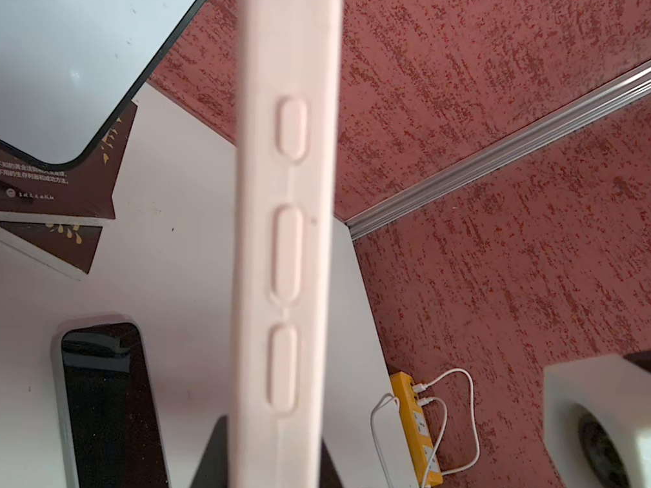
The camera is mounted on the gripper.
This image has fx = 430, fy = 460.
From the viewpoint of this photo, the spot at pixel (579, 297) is 762 millimeters away.
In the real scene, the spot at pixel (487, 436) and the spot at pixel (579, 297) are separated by 253 millimeters, point to point.
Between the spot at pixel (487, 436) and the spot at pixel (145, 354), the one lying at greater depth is the spot at pixel (487, 436).
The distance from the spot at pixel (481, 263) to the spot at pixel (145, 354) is 657 millimeters.
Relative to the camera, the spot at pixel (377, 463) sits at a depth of 653 millimeters.
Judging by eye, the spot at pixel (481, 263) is 851 millimeters from the camera.
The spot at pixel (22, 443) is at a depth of 261 millimeters.
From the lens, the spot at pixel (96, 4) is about 239 millimeters away.
